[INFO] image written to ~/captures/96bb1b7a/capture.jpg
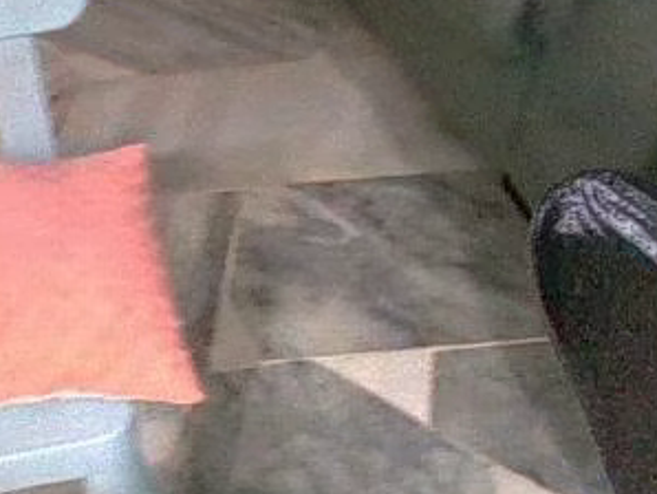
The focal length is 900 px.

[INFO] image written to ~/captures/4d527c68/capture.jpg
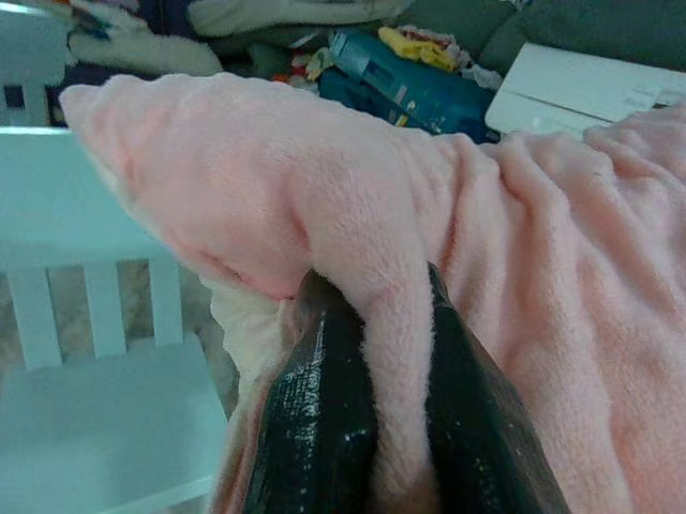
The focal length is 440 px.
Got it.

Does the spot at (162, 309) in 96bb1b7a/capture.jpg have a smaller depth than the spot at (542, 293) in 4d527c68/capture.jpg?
nope
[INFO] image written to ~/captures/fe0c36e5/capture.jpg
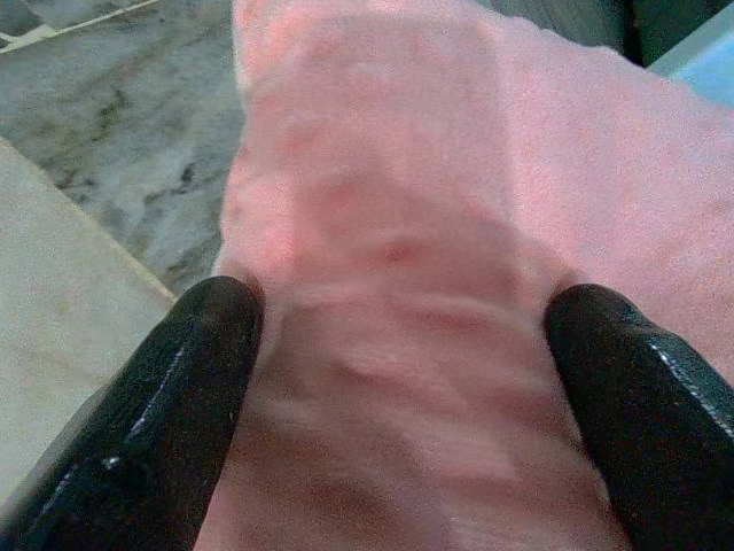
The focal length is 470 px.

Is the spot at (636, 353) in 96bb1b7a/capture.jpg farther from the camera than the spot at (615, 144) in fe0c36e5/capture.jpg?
nope
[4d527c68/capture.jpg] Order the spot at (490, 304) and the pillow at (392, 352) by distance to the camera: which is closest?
the pillow at (392, 352)
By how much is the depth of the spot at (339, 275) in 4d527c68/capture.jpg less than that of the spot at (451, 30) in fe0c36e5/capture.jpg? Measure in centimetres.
5 cm
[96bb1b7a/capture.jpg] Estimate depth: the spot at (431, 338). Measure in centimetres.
roughly 108 cm
